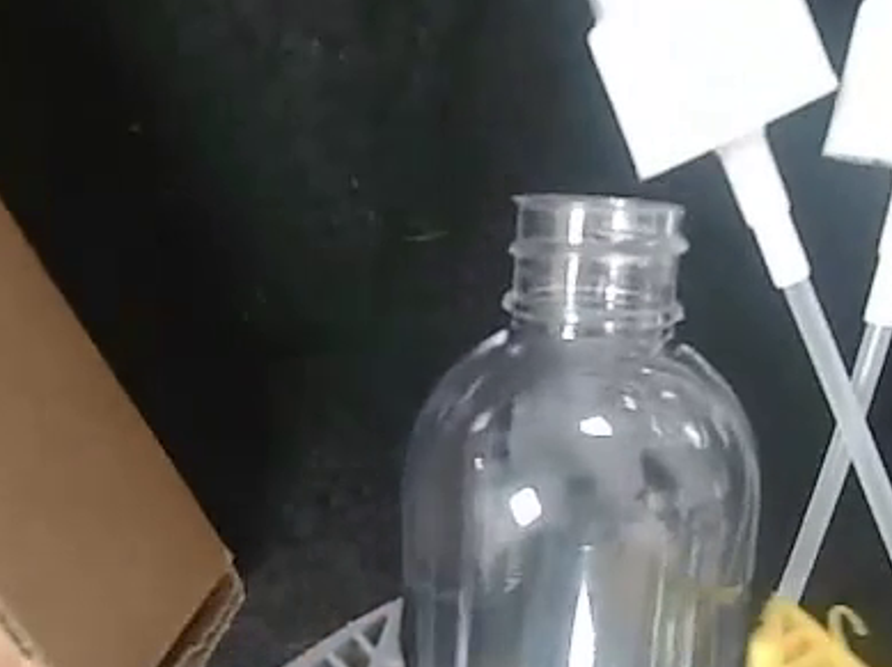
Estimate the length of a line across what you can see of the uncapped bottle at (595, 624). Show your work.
Real span ≈ 4.1 cm
Endpoints: (401, 623), (747, 626)
Apparent span = √((747 − 401)² + (626 − 623)²) = 346 px
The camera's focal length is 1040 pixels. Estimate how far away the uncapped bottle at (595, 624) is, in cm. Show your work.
Depth = focal length × real span ÷ apparent span = 1040 × 4.1 ÷ 346 = 12.3 cm
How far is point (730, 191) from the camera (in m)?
0.135
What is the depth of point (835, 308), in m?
0.139
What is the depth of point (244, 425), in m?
0.147
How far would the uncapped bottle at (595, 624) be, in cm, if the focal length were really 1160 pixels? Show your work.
Depth = focal length × real span ÷ apparent span = 1160 × 4.1 ÷ 346 = 13.7 cm
